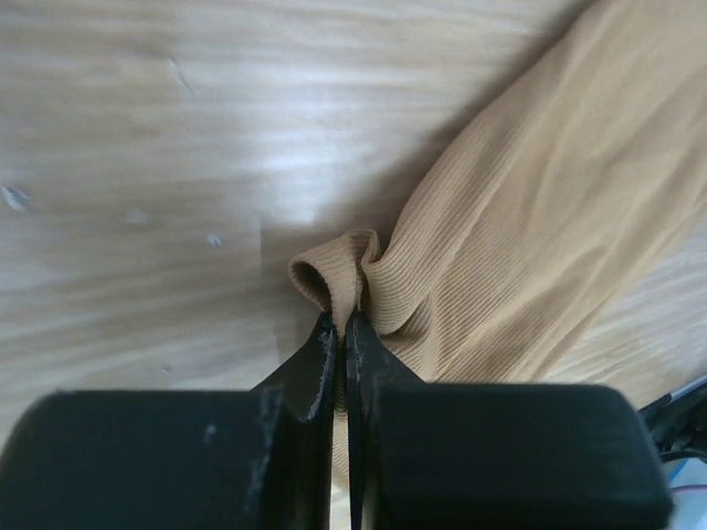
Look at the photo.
farther one between the surface at (491, 41) and the surface at (20, 239)	The surface at (491, 41).
the surface at (14, 126) camera depth	4 inches.
estimated depth of the surface at (310, 18)	4 inches.
the surface at (193, 353) farther than the surface at (316, 415) by	3 inches.
the surface at (123, 135) camera depth	4 inches.
3D dist the surface at (316, 415) to the surface at (14, 126)	3 inches.
